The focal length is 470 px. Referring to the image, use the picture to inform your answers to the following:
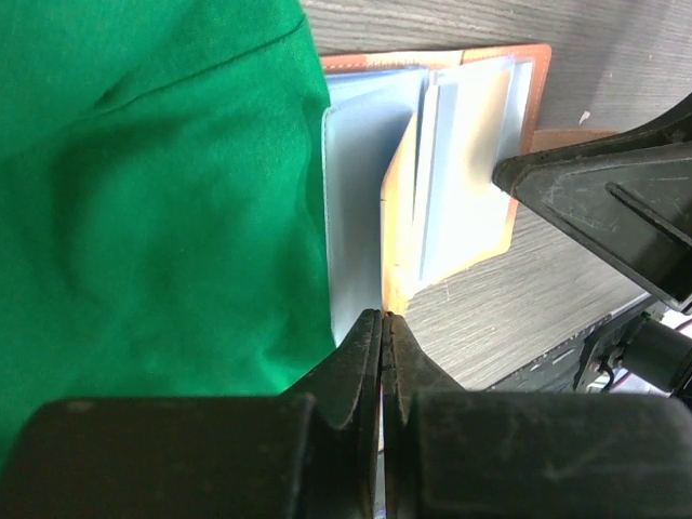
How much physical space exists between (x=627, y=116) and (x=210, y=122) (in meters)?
0.27

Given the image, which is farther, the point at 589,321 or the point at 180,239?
the point at 589,321

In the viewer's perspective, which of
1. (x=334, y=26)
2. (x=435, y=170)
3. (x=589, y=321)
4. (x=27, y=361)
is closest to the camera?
(x=27, y=361)

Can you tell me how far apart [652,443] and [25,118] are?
84 mm

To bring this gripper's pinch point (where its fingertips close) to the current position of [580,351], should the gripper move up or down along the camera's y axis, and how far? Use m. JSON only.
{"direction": "down", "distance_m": 0.070}

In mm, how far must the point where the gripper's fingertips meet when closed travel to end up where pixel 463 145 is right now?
88

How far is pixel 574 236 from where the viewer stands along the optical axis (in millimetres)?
179

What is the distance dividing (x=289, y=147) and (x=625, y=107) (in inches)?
9.73

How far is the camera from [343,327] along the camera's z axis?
0.529ft

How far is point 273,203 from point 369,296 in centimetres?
5.2

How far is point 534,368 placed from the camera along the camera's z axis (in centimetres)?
37.2

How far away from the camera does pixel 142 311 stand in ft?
0.38

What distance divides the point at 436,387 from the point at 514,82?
0.16 meters

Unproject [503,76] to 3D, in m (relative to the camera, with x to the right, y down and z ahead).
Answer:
(0.066, -0.076, 0.189)

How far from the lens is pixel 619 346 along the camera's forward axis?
1.517 ft

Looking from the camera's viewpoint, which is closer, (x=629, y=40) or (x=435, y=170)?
(x=435, y=170)

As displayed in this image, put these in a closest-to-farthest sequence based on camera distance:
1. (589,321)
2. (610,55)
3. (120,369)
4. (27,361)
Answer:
(27,361) → (120,369) → (610,55) → (589,321)

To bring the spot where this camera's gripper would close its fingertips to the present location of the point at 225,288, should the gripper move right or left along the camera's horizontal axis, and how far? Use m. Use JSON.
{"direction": "left", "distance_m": 0.043}

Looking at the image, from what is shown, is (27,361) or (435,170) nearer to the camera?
(27,361)

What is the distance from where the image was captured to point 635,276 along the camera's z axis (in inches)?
7.06

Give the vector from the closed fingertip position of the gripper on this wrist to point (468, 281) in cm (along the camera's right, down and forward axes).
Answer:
(5.6, -0.7, 10.2)

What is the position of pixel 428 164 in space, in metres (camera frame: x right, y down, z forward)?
(0.033, -0.038, 0.184)

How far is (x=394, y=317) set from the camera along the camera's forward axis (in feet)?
0.44

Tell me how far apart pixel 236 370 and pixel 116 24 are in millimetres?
94

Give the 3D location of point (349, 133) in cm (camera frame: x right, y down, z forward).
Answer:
(0.2, -3.9, 14.6)

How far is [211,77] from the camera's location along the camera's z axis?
0.11m

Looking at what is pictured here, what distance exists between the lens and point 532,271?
0.29 m
